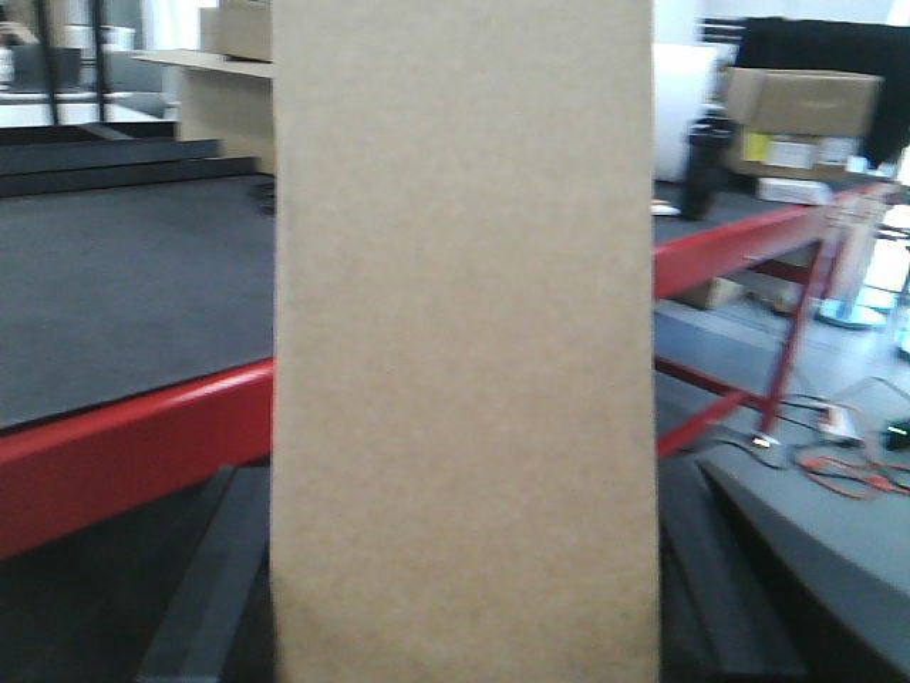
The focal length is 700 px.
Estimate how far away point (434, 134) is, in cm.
8.8
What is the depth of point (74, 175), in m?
1.431
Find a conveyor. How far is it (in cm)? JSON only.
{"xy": [130, 299], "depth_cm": 93.7}
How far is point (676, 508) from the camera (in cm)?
9.4
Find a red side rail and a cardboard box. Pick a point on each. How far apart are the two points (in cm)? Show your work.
Red side rail: at (130, 443), depth ~ 66.3 cm
Cardboard box: at (467, 342), depth ~ 8.8 cm
Difference in the image plane ~ 32.7 cm
Depth difference = 66.3 - 8.8 = 57.5 cm
Total distance = sqrt(difference in the image plane**2 + depth difference**2) = sqrt(32.7**2 + 57.5**2) = 66.1 cm
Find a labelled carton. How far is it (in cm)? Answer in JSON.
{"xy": [801, 103], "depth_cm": 155.7}
